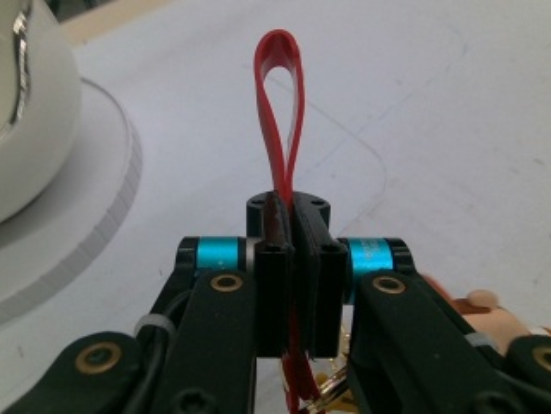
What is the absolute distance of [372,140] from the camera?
0.697ft

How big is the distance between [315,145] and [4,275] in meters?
0.164

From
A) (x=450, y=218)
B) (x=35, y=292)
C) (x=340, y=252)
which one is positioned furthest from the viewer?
(x=450, y=218)

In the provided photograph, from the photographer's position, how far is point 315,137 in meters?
0.215

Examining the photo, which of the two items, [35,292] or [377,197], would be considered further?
[377,197]

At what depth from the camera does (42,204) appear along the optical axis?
0.172 metres

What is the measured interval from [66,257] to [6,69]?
0.100 metres

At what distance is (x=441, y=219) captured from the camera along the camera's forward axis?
0.184m

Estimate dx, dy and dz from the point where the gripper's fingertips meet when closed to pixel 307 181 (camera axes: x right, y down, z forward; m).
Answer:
(0.015, -0.020, 0.083)

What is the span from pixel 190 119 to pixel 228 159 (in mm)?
41

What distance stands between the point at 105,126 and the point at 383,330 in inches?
7.48

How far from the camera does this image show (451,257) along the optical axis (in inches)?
6.80

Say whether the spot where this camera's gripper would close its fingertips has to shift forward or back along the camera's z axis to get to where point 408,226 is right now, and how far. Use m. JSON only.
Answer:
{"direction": "forward", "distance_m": 0.067}

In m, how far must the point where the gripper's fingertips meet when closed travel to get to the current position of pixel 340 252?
0.038

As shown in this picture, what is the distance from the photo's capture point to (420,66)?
9.80 inches

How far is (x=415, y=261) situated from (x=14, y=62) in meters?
0.177

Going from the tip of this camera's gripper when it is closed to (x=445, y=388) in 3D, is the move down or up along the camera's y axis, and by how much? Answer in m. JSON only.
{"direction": "down", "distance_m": 0.016}

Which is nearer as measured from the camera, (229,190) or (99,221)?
(99,221)

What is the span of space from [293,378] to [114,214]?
12.5cm

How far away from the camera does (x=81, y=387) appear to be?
0.049m

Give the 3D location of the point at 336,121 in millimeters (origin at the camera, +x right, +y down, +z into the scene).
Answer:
(35, -50, 221)

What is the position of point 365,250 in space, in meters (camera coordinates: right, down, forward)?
(0.020, 0.010, 0.084)

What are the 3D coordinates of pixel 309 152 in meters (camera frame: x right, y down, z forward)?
(0.018, -0.030, 0.208)

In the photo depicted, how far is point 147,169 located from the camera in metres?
0.202

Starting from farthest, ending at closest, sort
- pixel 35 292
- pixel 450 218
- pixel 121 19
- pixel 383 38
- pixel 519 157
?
1. pixel 121 19
2. pixel 383 38
3. pixel 519 157
4. pixel 450 218
5. pixel 35 292

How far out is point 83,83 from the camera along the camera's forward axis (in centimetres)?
22.3
